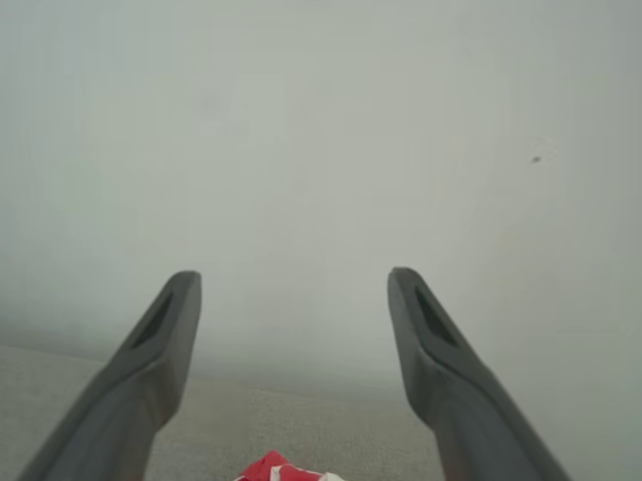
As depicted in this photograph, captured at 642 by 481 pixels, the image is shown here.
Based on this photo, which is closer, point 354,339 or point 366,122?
point 366,122

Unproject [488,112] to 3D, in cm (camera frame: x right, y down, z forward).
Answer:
(13.4, -10.2, 37.9)

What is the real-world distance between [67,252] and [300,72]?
0.27m

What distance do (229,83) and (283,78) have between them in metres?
0.04

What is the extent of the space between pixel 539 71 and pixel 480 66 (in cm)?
4.7

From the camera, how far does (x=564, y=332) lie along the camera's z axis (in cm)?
52.2

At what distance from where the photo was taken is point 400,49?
0.35 meters

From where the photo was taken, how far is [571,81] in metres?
0.37

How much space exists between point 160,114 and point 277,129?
3.61 inches

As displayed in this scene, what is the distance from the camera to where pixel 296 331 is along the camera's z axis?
51.0 cm

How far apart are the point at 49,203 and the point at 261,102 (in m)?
0.21

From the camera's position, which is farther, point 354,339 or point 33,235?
point 354,339

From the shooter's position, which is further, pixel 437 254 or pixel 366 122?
pixel 437 254

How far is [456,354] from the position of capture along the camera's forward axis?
82 millimetres

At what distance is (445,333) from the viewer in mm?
88

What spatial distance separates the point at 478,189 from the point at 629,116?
13.0 centimetres

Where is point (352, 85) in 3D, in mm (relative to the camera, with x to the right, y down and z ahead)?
(25, -118, 360)

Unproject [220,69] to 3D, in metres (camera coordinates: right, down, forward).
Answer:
(-0.074, -0.127, 0.348)

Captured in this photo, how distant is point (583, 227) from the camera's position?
447mm

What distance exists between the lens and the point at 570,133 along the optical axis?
15.44 inches

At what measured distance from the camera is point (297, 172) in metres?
0.40
